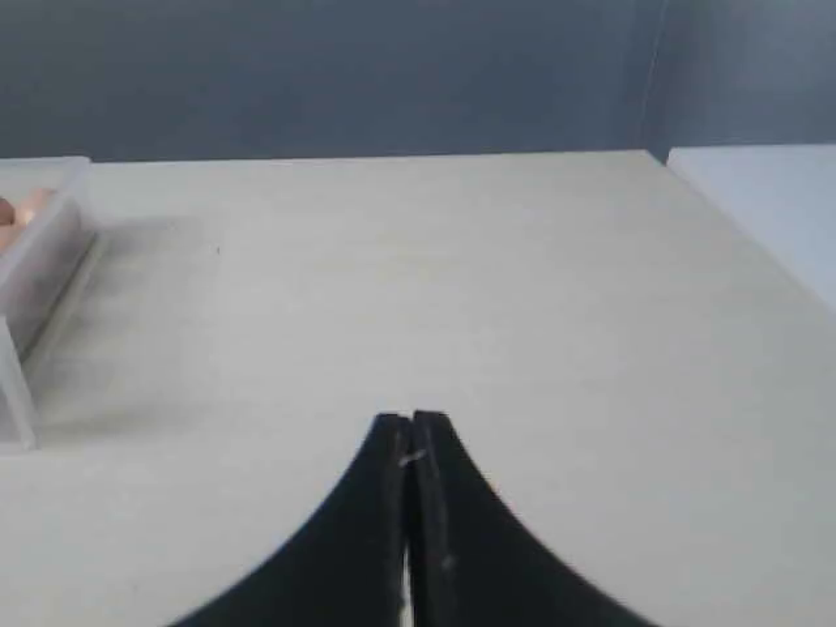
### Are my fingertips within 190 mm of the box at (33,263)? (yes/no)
no

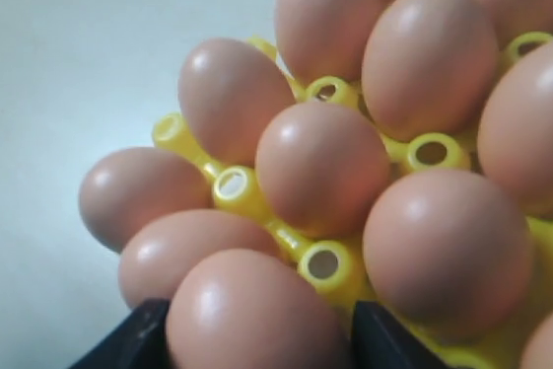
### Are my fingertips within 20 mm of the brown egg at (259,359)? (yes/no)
no

